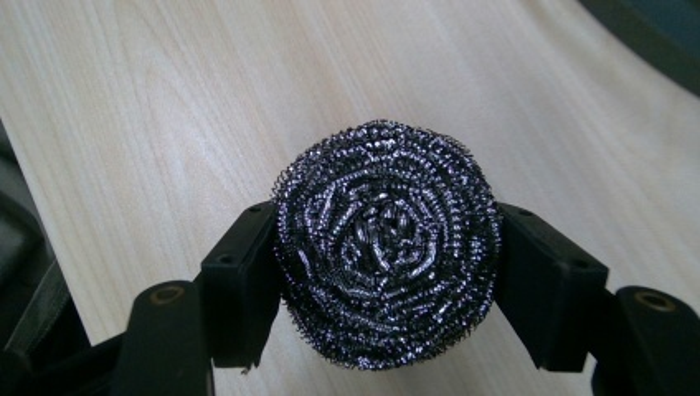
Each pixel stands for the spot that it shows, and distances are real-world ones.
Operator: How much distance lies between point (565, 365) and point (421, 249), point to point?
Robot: 35 millimetres
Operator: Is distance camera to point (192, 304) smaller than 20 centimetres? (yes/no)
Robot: yes
